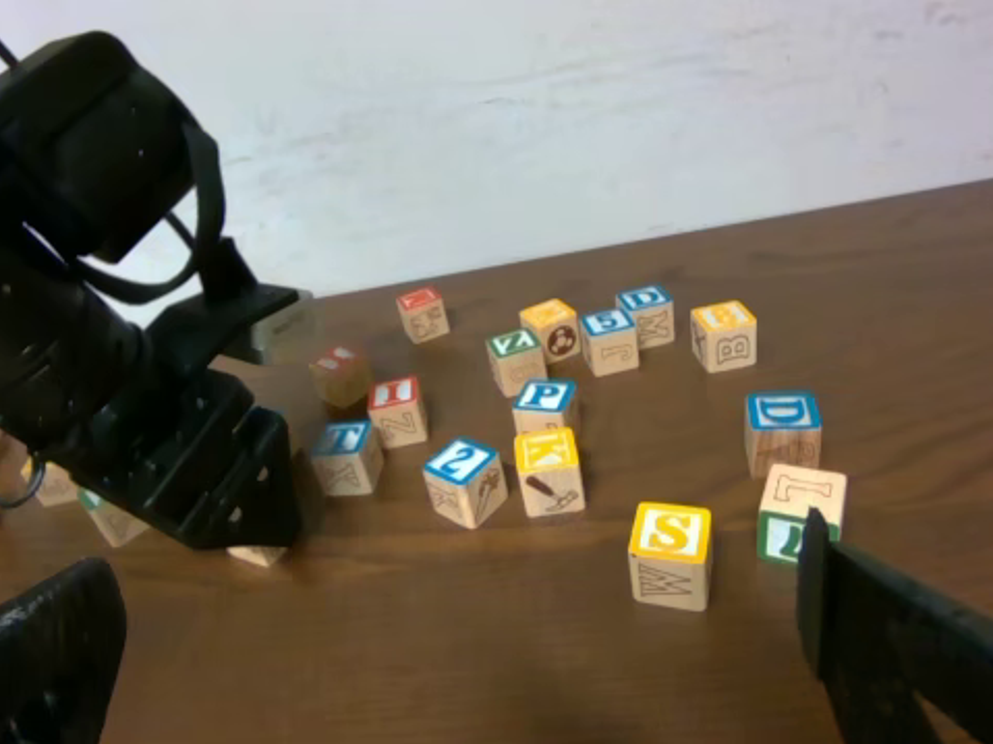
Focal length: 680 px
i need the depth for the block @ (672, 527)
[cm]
27.3
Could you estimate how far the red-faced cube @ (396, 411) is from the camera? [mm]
401
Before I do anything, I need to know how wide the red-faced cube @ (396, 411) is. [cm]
3.0
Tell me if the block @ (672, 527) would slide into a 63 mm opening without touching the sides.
yes
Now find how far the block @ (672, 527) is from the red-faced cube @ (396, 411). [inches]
7.1
